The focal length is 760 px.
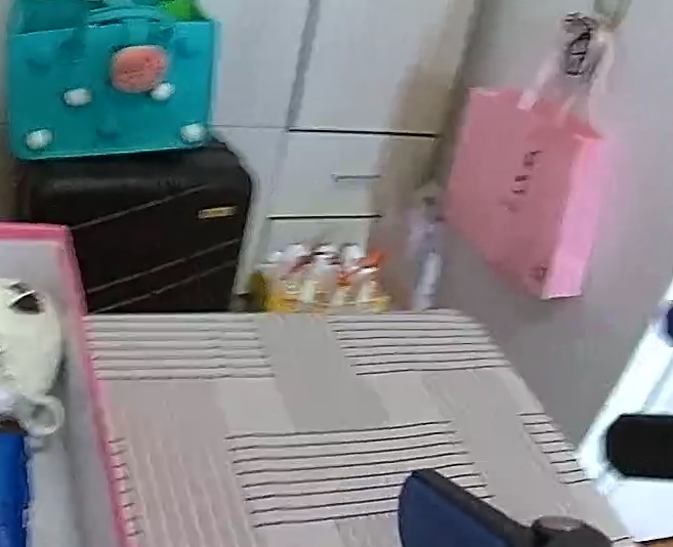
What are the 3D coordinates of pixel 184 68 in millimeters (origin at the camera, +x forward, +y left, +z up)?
(1026, 203, 287)

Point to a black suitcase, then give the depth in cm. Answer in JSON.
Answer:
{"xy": [144, 221], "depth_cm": 107.4}

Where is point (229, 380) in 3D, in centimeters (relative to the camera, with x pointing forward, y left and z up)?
(54.8, 7.6, -7.7)

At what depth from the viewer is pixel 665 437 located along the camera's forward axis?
0.192 m

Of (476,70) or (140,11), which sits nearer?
(140,11)

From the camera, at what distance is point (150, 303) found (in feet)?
3.799

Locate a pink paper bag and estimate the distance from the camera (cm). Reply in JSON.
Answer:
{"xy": [523, 191], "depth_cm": 120.7}

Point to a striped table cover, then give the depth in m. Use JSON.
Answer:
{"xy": [308, 447], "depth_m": 0.512}

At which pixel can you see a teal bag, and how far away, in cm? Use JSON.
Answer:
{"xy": [114, 78], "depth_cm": 96.5}

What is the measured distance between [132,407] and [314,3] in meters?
0.942

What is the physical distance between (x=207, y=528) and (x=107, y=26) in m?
0.727

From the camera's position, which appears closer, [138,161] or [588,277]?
[138,161]

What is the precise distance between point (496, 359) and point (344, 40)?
2.679ft

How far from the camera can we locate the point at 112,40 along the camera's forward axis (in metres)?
0.948

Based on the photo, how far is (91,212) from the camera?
3.371 feet

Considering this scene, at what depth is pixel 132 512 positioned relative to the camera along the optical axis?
1.379 ft

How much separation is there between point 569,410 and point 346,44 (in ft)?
2.380

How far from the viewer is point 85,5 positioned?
1.027m

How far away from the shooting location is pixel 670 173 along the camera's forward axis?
101.4cm

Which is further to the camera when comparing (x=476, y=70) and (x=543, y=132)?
(x=476, y=70)

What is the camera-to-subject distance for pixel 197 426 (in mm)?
497
